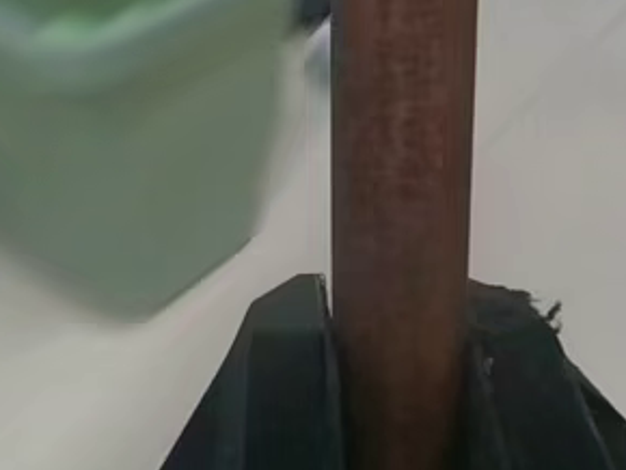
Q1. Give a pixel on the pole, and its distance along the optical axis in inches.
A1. x=411, y=91, 2.8 inches

